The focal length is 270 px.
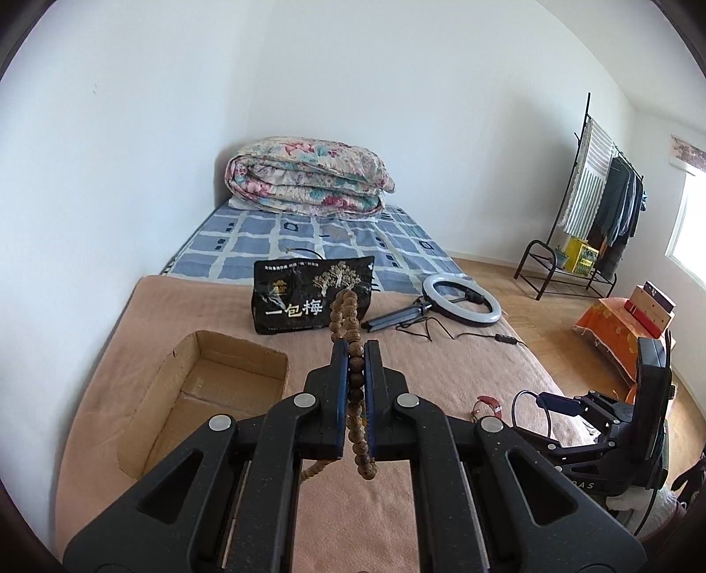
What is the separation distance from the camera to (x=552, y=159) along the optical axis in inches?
65.52

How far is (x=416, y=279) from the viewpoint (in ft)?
2.766

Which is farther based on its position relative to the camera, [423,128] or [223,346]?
[423,128]

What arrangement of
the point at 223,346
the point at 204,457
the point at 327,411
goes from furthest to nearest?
the point at 223,346, the point at 327,411, the point at 204,457

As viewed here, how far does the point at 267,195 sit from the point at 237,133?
18.12 inches

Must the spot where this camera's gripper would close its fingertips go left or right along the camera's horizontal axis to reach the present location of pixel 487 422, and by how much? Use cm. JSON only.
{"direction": "right", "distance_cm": 3.8}

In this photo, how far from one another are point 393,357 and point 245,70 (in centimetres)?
136.0

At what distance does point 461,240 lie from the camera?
1.950m

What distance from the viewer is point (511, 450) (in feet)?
0.163

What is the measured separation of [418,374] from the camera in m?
0.480

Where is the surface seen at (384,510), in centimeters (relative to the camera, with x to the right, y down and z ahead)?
(3.9, 29.4, 24.8)

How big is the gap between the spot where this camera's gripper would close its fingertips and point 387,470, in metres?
0.291

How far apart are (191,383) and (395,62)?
1772mm

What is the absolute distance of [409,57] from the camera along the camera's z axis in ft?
4.012

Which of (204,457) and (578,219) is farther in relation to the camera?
(578,219)

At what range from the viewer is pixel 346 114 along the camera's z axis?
137.2 cm

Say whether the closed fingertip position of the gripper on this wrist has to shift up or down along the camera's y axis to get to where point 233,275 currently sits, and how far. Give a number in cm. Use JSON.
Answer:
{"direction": "up", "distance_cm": 4.0}

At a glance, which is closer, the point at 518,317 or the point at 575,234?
the point at 518,317

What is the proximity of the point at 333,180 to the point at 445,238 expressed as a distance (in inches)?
43.94

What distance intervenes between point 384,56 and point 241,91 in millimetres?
859

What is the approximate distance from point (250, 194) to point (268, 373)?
0.865 meters

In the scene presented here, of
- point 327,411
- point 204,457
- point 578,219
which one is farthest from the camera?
point 578,219

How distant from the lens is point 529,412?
1.362 ft

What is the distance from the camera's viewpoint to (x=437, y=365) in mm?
509

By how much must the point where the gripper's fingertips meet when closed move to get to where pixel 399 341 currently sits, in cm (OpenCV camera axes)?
(9.6, 9.9, 42.5)

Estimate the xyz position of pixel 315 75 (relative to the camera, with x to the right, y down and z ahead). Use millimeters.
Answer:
(-215, -1142, 1216)

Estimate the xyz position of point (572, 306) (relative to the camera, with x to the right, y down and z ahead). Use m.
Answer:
(1.843, 0.246, 1.741)
